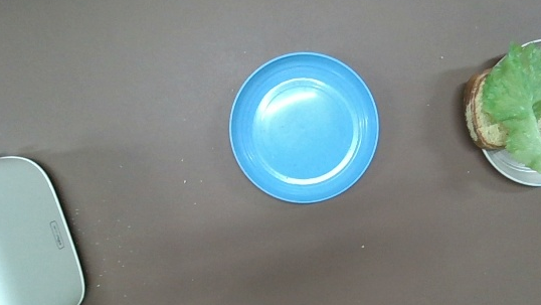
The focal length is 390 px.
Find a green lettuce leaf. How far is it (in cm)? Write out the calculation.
Location: (523, 87)
Endpoints: (515, 158), (525, 47)
Size in the image = sqrt((525 - 515)^2 + (158 - 47)^2) = 111 px
Actual size ≈ 14.3 cm
Distance = focal length * actual size / size in the image = 390 * 14.3 / 111 = 50.2 cm
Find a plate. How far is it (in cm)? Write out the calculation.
Location: (304, 123)
Endpoints: (251, 180), (357, 74)
Size in the image = sqrt((357 - 251)^2 + (180 - 74)^2) = 150 px
Actual size ≈ 19.8 cm
Distance = focal length * actual size / size in the image = 390 * 19.8 / 150 = 51.5 cm
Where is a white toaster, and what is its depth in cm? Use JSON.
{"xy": [20, 269], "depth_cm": 42.5}
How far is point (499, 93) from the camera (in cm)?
48.7
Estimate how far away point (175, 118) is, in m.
0.533
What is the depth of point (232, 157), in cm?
54.2
